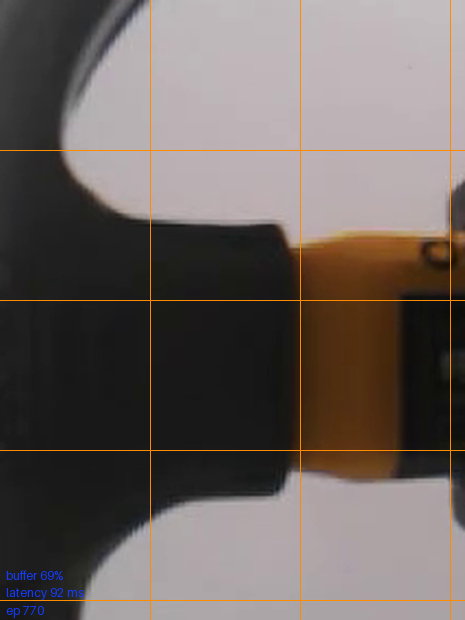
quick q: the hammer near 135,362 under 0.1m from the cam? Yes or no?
Yes.
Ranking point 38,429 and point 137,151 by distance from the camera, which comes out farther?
I think point 137,151.
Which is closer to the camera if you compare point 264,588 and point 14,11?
Point 14,11 is closer.
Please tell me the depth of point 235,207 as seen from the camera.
Somewhere near 0.560m.
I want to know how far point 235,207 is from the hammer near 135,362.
Just about 0.478m.
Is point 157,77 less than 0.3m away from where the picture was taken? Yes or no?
No.
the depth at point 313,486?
It's 0.529m away.
